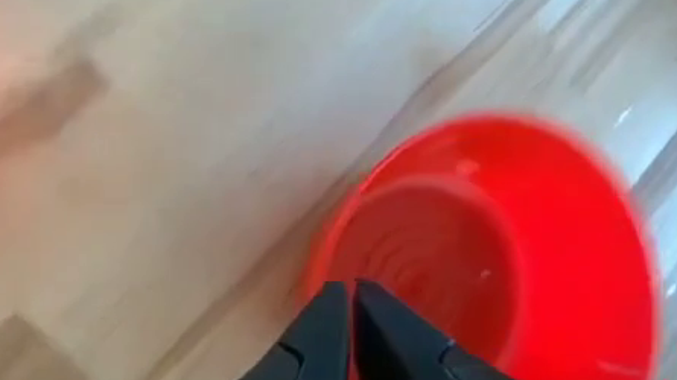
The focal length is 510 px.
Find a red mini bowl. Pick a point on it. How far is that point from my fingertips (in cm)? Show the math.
Where the fingertips would meet: at (357, 305), depth ~ 10.9 cm
Red mini bowl: at (492, 201), depth ~ 18.6 cm
Ahead = object depth - fingertip depth = 18.6 - 10.9 = 7.7 cm
Right of the fingertips ~ 5.7 cm
Down from the fingertips ~ -2.5 cm
Straight-line distance = sqrt(ahead**2 + right**2 + down**2) = sqrt(7.7**2 + 5.7**2 + (-2.5)**2) = 9.9 cm
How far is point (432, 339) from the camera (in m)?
0.08
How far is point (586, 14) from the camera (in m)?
0.22
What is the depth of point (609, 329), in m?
0.18
